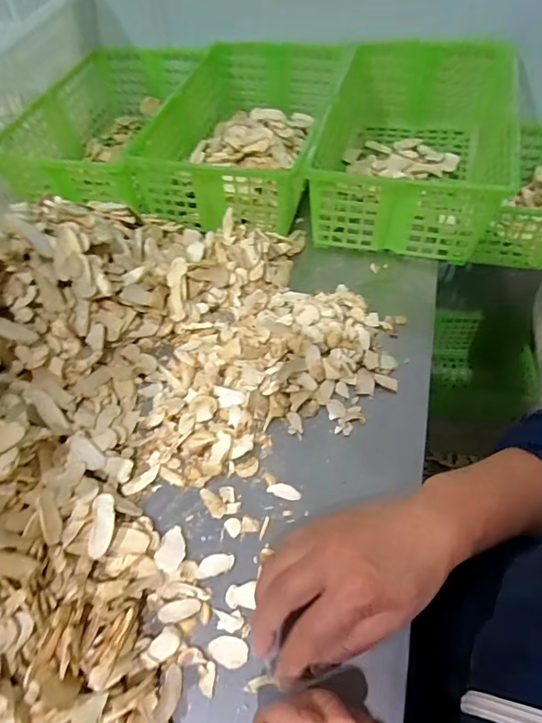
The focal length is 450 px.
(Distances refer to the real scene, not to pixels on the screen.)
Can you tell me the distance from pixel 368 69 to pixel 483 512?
0.690 m

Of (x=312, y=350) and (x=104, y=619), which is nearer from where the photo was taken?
(x=104, y=619)

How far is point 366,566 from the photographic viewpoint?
273 millimetres

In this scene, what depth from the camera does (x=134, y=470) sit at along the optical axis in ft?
1.318

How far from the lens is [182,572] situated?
34.1cm

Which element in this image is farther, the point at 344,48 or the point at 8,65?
the point at 8,65

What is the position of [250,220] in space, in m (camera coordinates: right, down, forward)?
(-0.029, -0.177, 0.591)

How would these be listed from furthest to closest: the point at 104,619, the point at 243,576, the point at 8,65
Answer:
the point at 8,65 → the point at 243,576 → the point at 104,619

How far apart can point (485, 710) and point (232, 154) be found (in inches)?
24.45

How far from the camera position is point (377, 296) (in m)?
0.527

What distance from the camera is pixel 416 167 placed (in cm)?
66.2

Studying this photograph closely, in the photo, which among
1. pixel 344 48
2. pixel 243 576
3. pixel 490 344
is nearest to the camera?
pixel 243 576

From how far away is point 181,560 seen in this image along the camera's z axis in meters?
0.346

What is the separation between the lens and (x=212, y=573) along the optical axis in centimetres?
34.1

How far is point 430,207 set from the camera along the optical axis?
51.3cm

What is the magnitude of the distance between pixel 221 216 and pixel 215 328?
0.165 metres

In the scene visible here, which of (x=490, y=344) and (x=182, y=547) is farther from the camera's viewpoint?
(x=490, y=344)

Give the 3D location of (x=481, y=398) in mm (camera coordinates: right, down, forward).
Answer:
(450, 87, 1004)

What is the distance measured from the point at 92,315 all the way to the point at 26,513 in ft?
0.679

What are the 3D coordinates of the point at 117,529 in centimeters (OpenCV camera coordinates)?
(-13.0, 14.2, 35.5)

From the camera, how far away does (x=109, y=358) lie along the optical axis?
0.474 m

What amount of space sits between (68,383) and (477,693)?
1.278 ft

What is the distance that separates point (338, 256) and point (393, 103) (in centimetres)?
33.5
